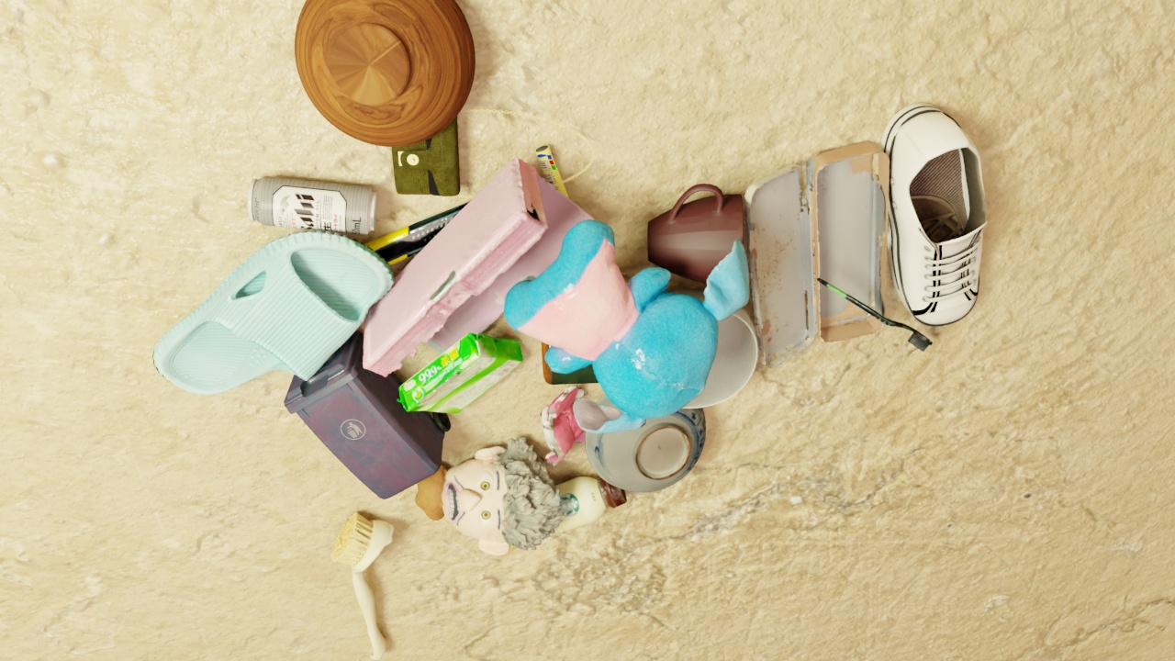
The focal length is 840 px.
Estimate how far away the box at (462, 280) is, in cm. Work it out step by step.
Opposite edges: (552, 187), (369, 370)
True size parallel to the image plane: about 24.4 cm
Size in the image = sqrt((552 - 369)^2 + (370 - 187)^2) = 259 px
Depth = focal length * true size / size in the image = 840 * 24.4 / 259 = 79.1 cm
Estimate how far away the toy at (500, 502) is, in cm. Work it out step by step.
Opposite edges: (438, 495), (560, 496)
True size parallel to the image plane: about 13.8 cm
Size in the image = sqrt((560 - 438)^2 + (496 - 495)^2) = 122 px
Depth = focal length * true size / size in the image = 840 * 13.8 / 122 = 95.0 cm
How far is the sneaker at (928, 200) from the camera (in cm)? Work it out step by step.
Opposite edges: (927, 103), (944, 325)
True size parallel to the image plane: about 21.9 cm
Size in the image = sqrt((944 - 927)^2 + (325 - 103)^2) = 223 px
Depth = focal length * true size / size in the image = 840 * 21.9 / 223 = 82.5 cm
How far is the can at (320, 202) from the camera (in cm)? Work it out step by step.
Opposite edges: (249, 198), (375, 210)
True size parallel to the image plane: about 11.4 cm
Size in the image = sqrt((375 - 249)^2 + (210 - 198)^2) = 127 px
Depth = focal length * true size / size in the image = 840 * 11.4 / 127 = 75.4 cm
